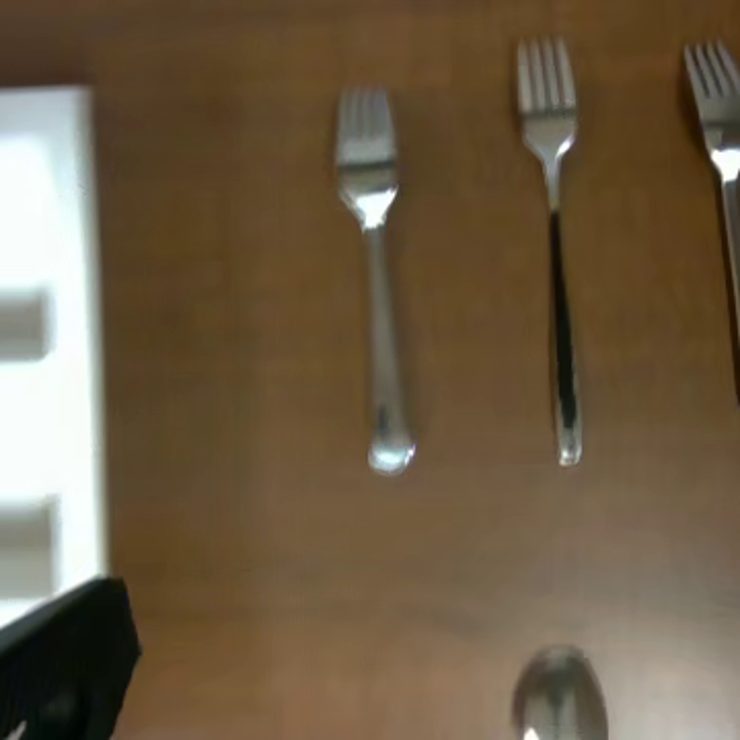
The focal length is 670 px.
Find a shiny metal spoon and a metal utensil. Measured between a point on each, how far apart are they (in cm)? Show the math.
Shiny metal spoon: at (556, 691), depth ≈ 32.7 cm
Metal utensil: at (545, 85), depth ≈ 32.5 cm
Offset in the image plane ≈ 29.8 cm
Depth offset = 32.7 - 32.5 = 0.2 cm
Total distance = √(offset in the image plane² + depth offset²) = √(29.8² + 0.2²) = 29.8 cm
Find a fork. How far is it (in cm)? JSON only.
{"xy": [724, 101], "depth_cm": 32.3}
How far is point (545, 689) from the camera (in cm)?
32.7
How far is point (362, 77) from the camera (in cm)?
33.0
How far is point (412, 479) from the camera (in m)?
0.33
